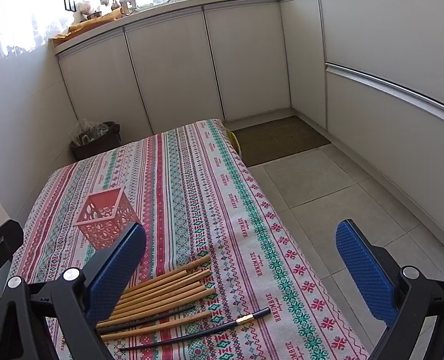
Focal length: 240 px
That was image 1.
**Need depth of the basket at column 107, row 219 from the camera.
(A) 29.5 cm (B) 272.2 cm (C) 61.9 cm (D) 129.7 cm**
A

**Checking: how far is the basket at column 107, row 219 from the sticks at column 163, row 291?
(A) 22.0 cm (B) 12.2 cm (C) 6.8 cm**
B

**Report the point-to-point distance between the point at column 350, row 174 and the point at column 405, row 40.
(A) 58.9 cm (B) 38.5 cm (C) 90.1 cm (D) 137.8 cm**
A

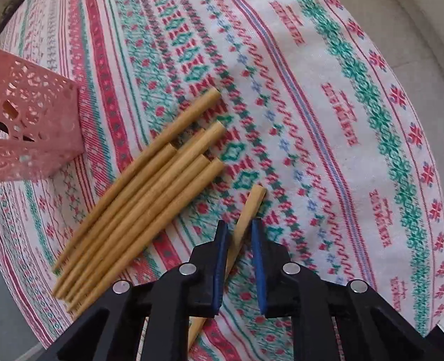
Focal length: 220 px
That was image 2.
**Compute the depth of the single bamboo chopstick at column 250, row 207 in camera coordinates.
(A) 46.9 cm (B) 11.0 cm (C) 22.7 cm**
B

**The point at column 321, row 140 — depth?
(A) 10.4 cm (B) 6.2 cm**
A

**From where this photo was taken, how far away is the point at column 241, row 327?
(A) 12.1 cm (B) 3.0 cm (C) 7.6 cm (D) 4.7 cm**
A

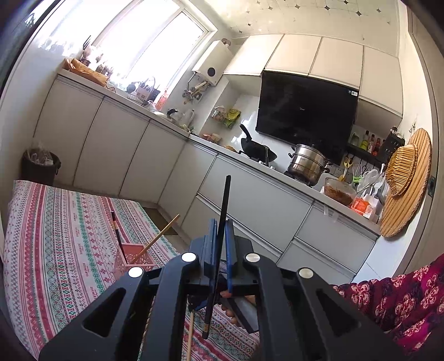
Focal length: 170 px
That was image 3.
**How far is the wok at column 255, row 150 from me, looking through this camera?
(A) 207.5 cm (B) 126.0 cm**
B

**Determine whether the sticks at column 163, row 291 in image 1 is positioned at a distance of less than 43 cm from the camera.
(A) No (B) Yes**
B

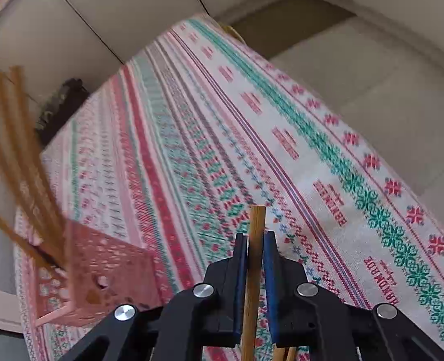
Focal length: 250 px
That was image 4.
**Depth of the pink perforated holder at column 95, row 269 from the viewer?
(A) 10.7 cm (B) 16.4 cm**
B

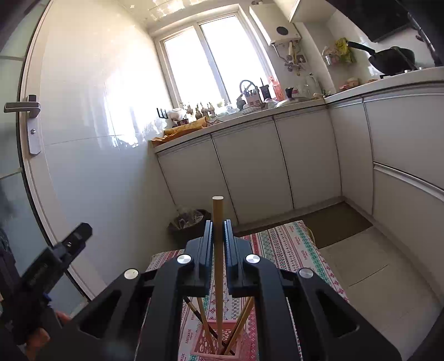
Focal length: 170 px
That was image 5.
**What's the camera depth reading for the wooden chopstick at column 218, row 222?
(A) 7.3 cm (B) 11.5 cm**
B

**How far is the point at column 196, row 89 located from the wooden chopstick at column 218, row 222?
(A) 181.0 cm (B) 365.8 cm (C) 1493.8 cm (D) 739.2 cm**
A

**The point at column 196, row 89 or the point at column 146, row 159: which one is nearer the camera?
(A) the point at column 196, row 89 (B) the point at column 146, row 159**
B

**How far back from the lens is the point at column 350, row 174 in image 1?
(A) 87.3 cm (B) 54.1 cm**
A

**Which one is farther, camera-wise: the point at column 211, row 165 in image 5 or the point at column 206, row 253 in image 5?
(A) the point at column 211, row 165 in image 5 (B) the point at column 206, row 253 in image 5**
A

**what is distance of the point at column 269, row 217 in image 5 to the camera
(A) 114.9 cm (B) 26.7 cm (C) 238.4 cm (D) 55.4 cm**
A

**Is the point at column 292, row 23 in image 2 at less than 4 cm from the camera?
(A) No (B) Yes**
A

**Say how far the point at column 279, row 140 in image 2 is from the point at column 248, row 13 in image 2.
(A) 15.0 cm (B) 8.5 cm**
B

